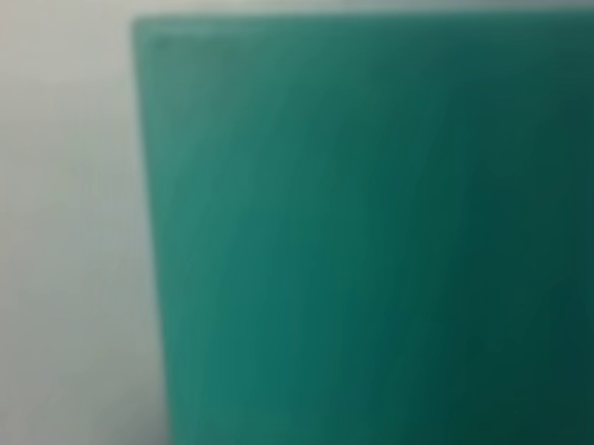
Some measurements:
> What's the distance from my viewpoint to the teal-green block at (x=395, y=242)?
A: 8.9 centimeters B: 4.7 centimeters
A
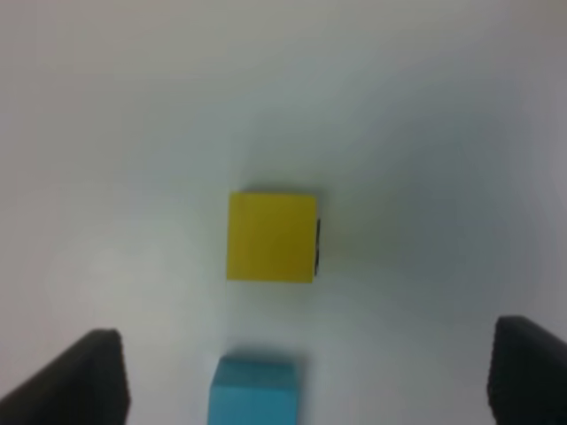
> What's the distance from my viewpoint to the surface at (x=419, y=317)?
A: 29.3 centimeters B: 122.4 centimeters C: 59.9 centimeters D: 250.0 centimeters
A
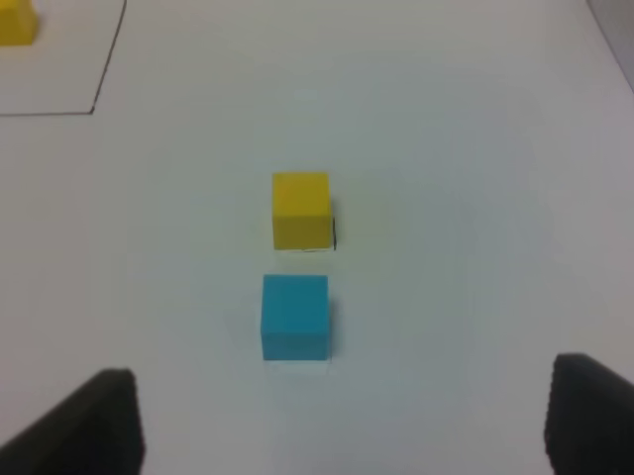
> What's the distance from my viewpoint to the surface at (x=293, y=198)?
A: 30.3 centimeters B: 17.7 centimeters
A
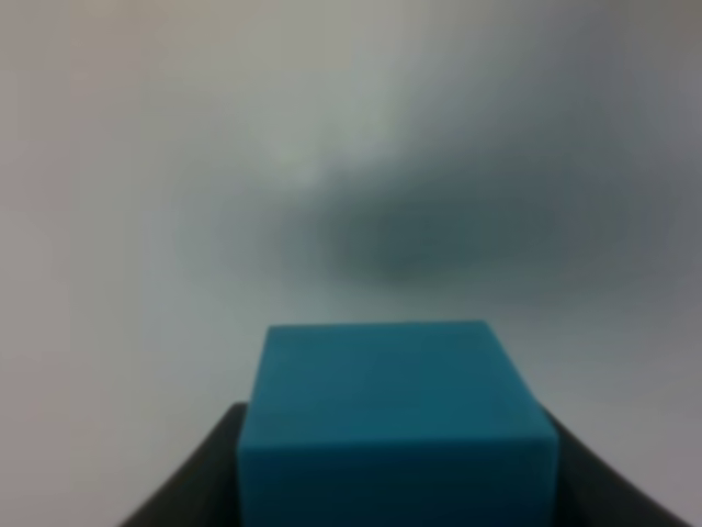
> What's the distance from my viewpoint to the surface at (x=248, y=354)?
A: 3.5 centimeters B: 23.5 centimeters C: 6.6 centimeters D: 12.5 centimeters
B
